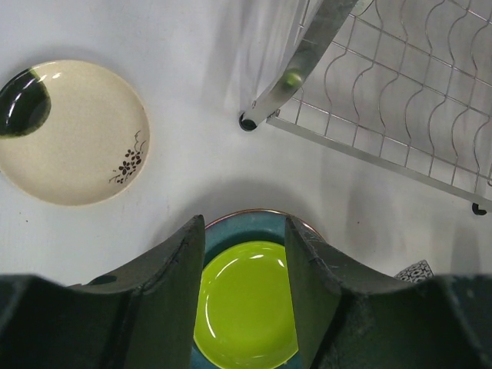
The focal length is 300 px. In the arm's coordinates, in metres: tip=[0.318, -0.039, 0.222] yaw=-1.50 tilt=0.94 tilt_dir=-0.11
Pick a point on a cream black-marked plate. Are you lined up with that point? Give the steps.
Cream black-marked plate: at (74, 124)
Going straight down, the gripper lands at: (203, 207)
Gap right in the image ≈ -0.139 m
Gap up in the image ≈ 0.092 m
Image right, in the arm's axes = (cos(yaw), sin(yaw)) = (cos(-1.50), sin(-1.50)) = (0.071, -0.997)
Image up, in the arm's axes = (-sin(yaw), cos(yaw)) = (0.997, 0.071)
Move = gap right · image right + gap up · image up = -0.139 · (0.071, -0.997) + 0.092 · (0.997, 0.071) = (0.082, 0.145) m
Goal = tip + move = (0.318, -0.039) + (0.082, 0.145) = (0.400, 0.106) m
Distance to move = √(0.082² + 0.145²) = 0.167 m
Lined up (within 0.02 m)? 0.167 ≥ 0.02, so no
